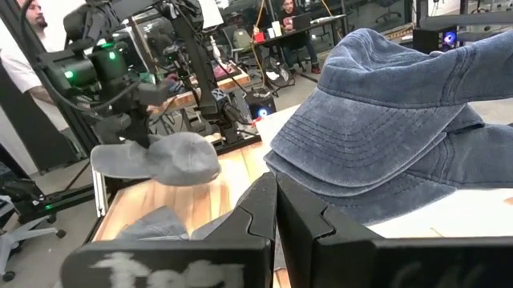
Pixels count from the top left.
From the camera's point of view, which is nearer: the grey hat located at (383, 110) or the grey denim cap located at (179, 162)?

grey hat

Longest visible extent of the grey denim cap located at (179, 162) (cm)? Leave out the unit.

23.9

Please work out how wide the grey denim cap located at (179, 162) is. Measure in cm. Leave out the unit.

9.1

